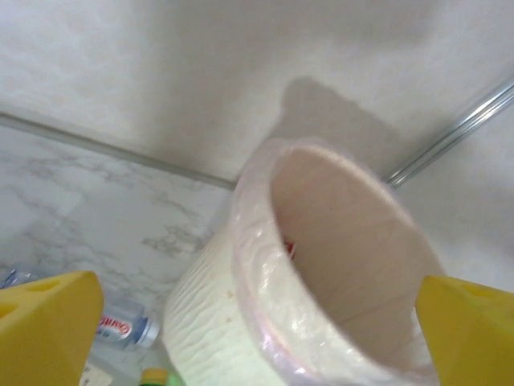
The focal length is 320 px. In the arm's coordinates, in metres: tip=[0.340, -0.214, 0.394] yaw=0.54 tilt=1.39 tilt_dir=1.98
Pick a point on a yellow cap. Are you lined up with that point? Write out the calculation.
Yellow cap: at (154, 373)
Spot straight below the gripper: below the image
Error right in the image ≈ 0.083 m
Error up in the image ≈ 0.076 m
Image right, in the arm's axes = (cos(yaw), sin(yaw)) = (cos(0.54), sin(0.54)) = (0.858, 0.514)
Image up, in the arm's axes = (-sin(yaw), cos(yaw)) = (-0.514, 0.858)
Move = error right × image right + error up × image up = 0.083 × (0.858, 0.514) + 0.076 × (-0.514, 0.858) = (0.032, 0.108) m
Target = tip + move = (0.340, -0.214) + (0.032, 0.108) = (0.372, -0.106) m
Length of the move = √(0.032² + 0.108²) = 0.113 m
Lined up (within 0.02 m)? 0.113 ≥ 0.02, so no
